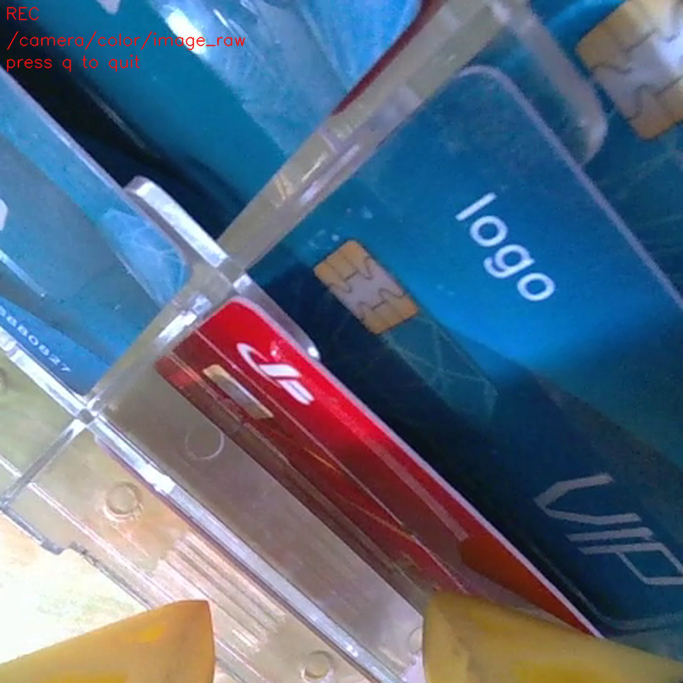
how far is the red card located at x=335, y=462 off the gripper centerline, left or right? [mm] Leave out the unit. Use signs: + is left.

-2

